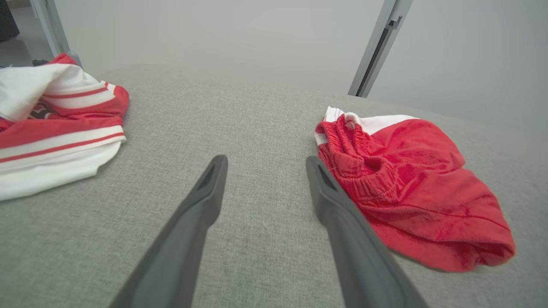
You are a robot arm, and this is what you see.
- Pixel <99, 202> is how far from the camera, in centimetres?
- 16.0cm.
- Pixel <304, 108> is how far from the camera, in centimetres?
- 32.0cm.
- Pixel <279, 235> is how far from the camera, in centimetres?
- 16.0cm.
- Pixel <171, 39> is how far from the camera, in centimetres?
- 65.5cm.
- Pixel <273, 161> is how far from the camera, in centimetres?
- 21.6cm.
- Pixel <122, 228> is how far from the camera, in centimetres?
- 14.8cm.
